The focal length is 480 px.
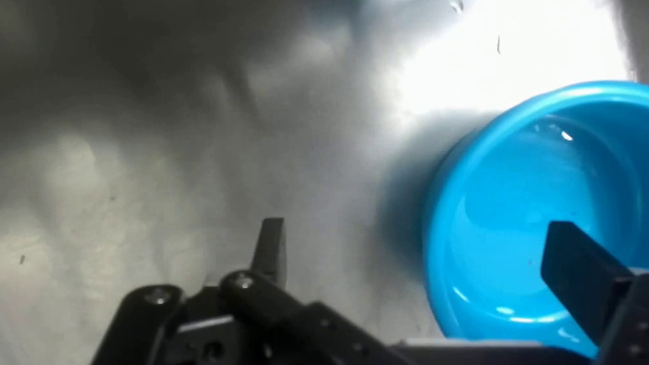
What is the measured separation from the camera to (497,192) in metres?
0.20

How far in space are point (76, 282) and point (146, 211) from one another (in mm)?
41

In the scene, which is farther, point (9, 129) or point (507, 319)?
point (507, 319)

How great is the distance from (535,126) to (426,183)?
0.05 m

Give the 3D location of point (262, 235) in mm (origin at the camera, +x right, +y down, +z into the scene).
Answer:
(-18, 16, 140)

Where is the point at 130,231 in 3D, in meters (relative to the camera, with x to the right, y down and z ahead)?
(-0.078, 0.020, 0.193)

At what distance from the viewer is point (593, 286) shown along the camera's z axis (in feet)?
0.43

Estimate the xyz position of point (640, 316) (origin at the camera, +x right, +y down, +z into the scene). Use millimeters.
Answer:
(63, 27, 95)

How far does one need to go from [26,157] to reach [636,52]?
0.25 metres

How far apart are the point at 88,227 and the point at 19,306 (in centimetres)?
4.3

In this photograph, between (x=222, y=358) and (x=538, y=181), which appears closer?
(x=222, y=358)

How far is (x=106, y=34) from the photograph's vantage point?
0.590 ft

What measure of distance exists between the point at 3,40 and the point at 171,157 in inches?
2.87

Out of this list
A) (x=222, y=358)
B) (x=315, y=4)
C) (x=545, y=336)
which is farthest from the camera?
(x=545, y=336)

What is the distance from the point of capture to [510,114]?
15.7 cm

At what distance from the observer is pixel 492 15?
0.620 feet

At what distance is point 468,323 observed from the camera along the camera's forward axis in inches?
7.81

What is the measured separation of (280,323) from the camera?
93 mm

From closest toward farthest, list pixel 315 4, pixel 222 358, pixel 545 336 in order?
pixel 222 358
pixel 315 4
pixel 545 336

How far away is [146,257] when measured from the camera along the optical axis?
195 millimetres

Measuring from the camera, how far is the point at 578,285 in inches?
5.48

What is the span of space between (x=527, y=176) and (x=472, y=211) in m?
0.03

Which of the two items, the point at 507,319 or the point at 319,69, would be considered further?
the point at 507,319
